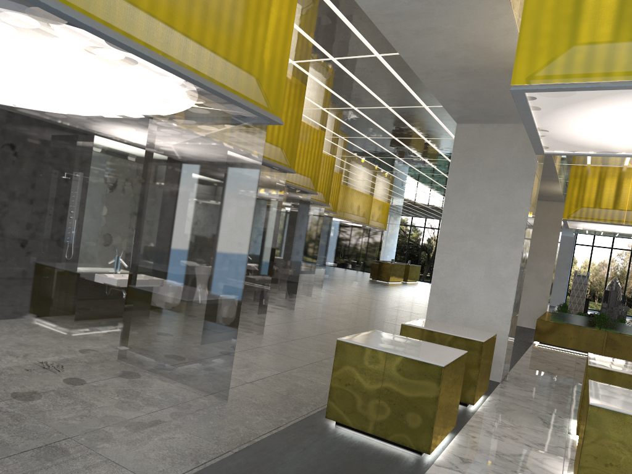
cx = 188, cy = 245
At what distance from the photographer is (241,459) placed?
5.49m

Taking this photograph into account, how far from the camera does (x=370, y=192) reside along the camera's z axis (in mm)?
33342

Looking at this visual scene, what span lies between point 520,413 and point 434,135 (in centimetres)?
907

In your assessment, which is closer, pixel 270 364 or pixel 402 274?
pixel 270 364

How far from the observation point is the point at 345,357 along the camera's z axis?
6.74m

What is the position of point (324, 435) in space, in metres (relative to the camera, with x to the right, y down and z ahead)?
(1.68, 2.35, 6.51)

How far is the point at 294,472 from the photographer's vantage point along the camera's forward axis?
5364 millimetres

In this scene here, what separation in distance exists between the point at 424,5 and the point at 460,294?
23.3 feet

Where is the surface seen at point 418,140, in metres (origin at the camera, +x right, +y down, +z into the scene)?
(7.16, -3.25, 16.35)

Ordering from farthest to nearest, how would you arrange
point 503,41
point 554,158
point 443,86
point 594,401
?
point 554,158 → point 443,86 → point 503,41 → point 594,401

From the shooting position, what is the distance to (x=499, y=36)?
22.7ft

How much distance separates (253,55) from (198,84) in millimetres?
1134

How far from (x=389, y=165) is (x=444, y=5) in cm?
1652

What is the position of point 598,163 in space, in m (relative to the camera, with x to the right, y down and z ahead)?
(12.52, -2.47, 16.04)

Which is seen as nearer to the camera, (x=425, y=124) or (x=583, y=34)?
(x=583, y=34)

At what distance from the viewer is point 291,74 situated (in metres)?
11.6

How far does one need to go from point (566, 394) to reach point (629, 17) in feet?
28.4

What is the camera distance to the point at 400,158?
1989 centimetres

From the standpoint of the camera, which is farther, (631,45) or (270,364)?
(270,364)

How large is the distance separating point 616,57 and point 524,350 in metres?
13.5

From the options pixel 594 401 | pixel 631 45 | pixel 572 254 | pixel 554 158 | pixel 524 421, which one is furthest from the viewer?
pixel 572 254

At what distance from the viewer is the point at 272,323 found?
1423 cm

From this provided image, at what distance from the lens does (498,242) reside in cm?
1104
